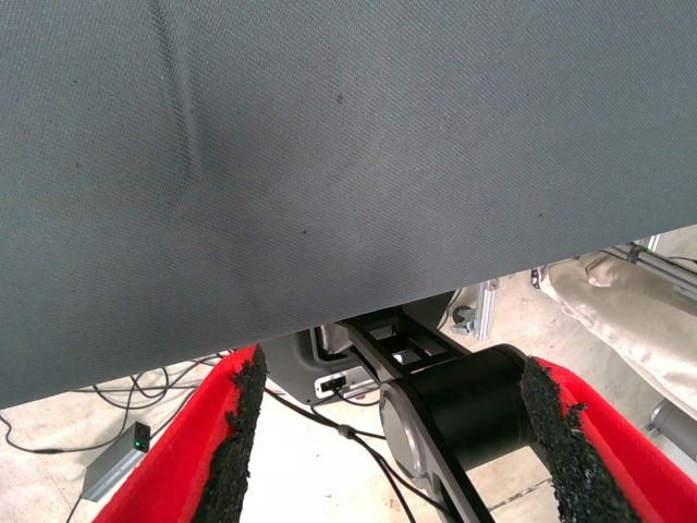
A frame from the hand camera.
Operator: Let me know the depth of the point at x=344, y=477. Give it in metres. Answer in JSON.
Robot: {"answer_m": 1.577}
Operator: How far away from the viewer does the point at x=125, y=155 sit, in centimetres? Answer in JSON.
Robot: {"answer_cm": 12.0}
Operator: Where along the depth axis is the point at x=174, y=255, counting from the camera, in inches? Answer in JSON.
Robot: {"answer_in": 5.4}
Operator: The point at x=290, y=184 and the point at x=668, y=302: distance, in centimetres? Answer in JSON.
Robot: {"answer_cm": 129.8}
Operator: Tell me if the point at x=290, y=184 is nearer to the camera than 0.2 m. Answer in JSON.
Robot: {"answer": true}
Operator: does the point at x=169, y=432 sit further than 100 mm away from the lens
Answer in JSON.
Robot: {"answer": false}
